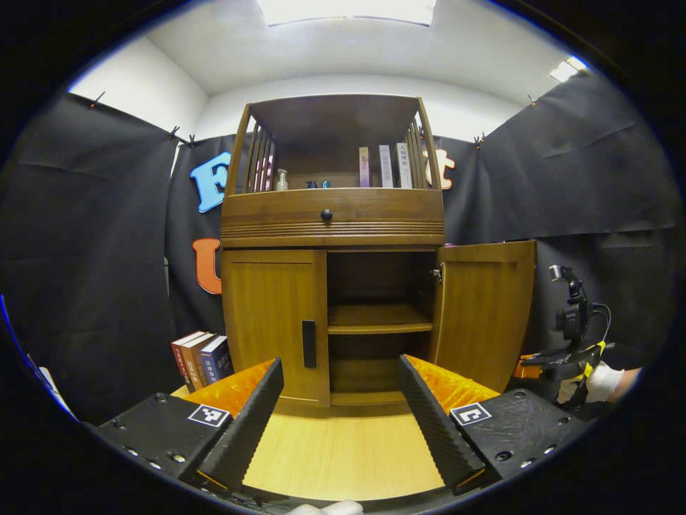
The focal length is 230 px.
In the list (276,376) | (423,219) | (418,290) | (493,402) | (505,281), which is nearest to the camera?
(493,402)

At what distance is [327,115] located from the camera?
0.635m

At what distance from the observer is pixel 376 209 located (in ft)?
1.632

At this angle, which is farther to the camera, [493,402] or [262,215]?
[262,215]

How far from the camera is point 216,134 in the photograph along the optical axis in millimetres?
1055

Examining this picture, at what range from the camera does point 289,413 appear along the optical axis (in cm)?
53.5

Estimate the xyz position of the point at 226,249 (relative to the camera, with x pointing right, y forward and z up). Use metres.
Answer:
(-0.287, 0.510, 0.024)

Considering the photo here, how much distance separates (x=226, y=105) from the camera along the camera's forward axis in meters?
1.187

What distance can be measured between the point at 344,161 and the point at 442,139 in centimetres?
65.5

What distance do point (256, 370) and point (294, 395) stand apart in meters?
0.536

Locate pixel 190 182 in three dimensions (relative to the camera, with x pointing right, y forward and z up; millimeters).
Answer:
(-797, 941, 445)

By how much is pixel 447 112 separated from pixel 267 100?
1.193 metres

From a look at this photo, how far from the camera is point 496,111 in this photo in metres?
1.108

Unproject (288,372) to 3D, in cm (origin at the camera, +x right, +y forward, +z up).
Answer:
(-14.2, 50.9, -33.5)

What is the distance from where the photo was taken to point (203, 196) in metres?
0.946

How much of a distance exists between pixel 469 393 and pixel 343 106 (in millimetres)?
807

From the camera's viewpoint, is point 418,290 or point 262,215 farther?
point 418,290

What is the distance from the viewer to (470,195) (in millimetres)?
1031

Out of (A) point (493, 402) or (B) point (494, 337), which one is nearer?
(A) point (493, 402)

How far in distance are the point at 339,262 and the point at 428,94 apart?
146.5 centimetres

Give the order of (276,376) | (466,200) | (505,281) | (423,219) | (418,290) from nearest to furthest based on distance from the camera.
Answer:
1. (276,376)
2. (505,281)
3. (423,219)
4. (418,290)
5. (466,200)

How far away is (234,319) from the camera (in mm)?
510

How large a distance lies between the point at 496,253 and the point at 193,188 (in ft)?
4.148
